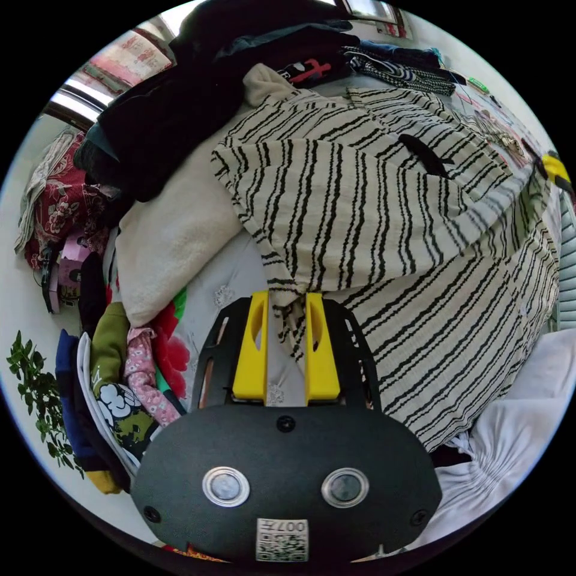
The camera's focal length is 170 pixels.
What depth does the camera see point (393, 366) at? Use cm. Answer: around 17.0 cm
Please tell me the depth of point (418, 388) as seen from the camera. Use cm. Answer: around 15.3 cm
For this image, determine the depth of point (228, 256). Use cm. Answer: around 25.2 cm
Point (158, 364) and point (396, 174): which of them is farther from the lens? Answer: point (158, 364)
